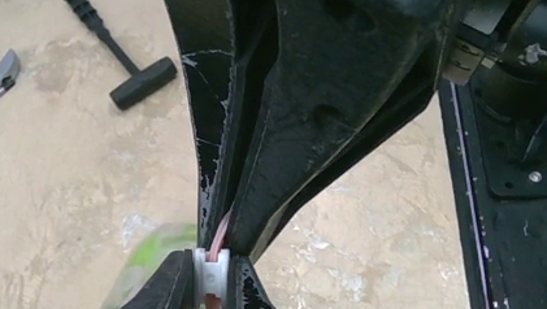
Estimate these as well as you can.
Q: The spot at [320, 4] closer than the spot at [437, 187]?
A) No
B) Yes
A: B
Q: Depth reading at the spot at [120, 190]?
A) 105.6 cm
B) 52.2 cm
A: B
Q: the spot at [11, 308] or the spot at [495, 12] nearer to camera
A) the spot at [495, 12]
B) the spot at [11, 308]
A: A
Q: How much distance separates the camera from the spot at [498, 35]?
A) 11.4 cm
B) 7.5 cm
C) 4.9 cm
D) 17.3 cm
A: A
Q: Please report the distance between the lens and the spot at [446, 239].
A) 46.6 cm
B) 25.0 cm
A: A
